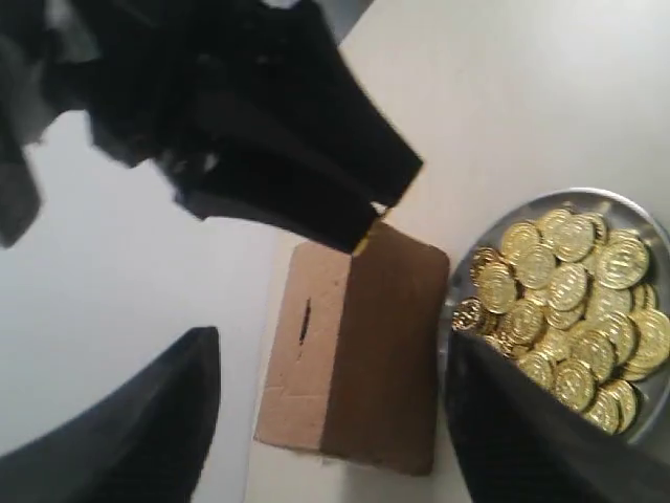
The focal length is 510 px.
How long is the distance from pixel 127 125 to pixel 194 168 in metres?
0.024

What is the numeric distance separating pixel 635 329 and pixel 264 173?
9.74 inches

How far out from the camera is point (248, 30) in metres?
0.146

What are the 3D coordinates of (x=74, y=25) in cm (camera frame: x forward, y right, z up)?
(14.2, -7.1, 5.5)

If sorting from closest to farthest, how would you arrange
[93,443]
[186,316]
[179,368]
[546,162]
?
[93,443], [179,368], [546,162], [186,316]

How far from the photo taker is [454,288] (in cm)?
44.5

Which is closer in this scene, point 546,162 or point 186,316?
point 546,162

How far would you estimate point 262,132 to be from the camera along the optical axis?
15.7 centimetres

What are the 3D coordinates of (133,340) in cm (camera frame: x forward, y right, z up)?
(72.3, -28.0, -15.7)

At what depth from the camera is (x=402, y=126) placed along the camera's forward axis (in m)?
0.653

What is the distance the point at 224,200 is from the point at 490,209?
333 mm

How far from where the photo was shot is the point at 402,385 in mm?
428

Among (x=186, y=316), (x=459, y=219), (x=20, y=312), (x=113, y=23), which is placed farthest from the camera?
(x=186, y=316)

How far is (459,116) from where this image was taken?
1.808 ft

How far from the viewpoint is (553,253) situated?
1.212ft

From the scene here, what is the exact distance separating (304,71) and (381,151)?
0.111ft

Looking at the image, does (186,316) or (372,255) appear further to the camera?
(186,316)

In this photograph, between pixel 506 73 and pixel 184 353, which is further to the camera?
pixel 506 73

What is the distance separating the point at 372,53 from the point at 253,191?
0.710m

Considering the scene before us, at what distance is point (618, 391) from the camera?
0.978ft

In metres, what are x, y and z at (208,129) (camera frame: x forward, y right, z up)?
(0.159, -0.039, 0.030)

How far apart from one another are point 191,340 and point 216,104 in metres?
0.075

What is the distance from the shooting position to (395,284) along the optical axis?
0.449 m
